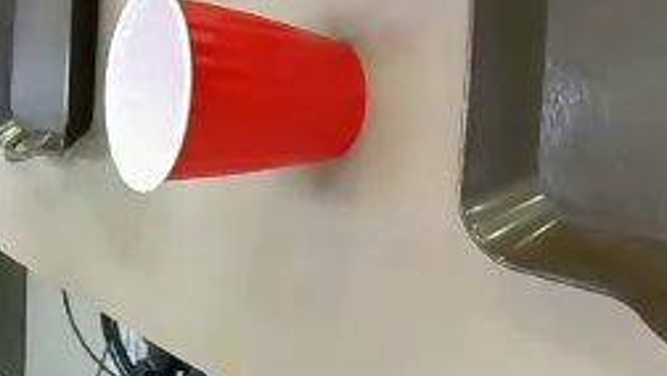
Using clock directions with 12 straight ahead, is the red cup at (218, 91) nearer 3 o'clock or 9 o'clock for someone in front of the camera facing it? 3 o'clock
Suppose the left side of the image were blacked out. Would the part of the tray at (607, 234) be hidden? no
